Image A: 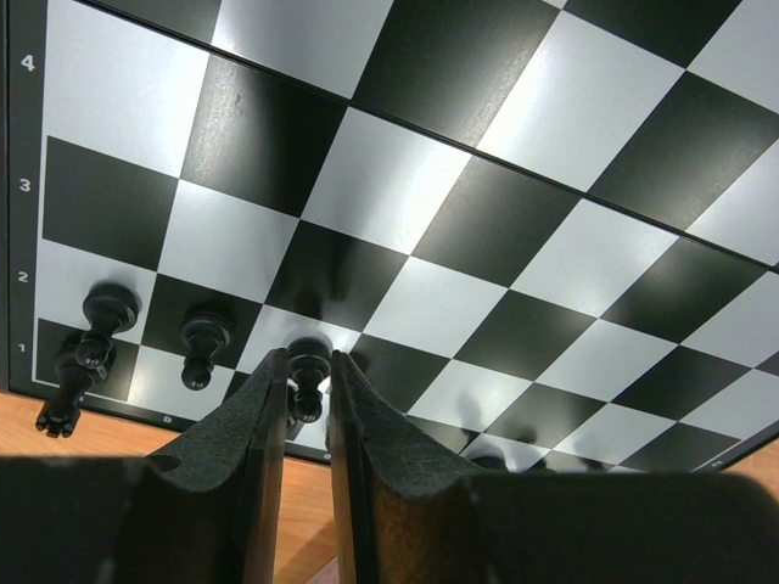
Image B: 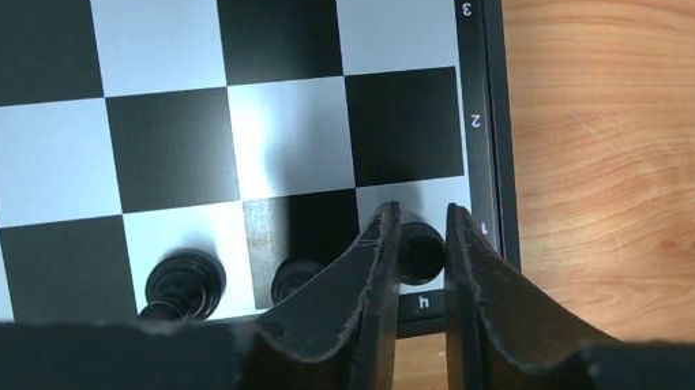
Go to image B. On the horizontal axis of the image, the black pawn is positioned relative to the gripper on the left.
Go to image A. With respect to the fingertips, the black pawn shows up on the left side of the frame.
